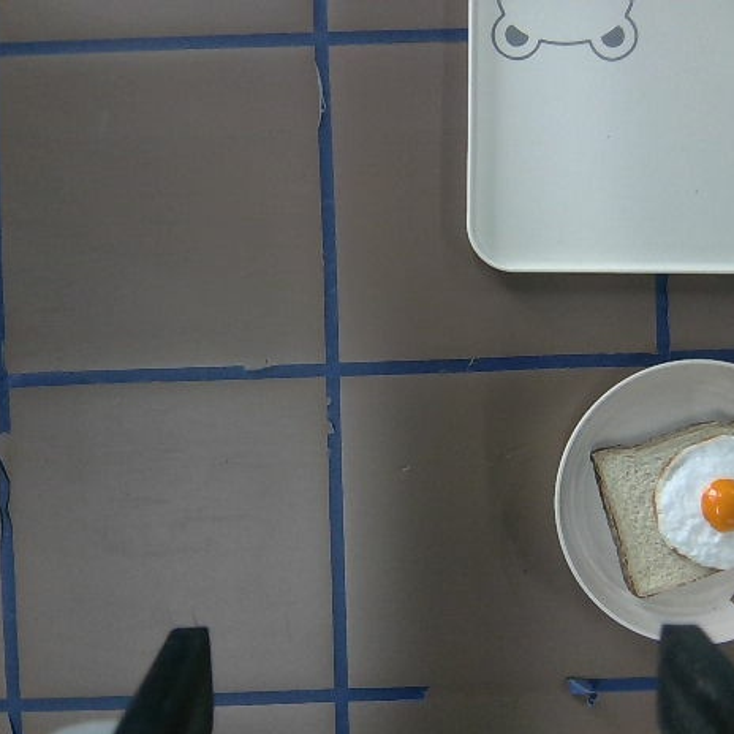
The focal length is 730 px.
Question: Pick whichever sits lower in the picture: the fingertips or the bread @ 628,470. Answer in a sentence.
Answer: In the picture, the fingertips appear lower than the bread @ 628,470.

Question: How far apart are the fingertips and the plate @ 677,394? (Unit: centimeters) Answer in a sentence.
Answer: The distance separating the plate @ 677,394 from the fingertips is 41.9 centimeters.

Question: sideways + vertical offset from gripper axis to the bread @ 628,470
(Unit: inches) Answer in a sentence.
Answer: The in-plane displacement from the gripper axis to the bread @ 628,470 amounts to 6.5 inches to the right and 1.7 inches down.

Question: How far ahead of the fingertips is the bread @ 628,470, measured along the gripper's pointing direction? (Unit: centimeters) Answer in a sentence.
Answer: Along where the gripper points, the separation between its tips and the bread @ 628,470 is 35.0 centimeters.

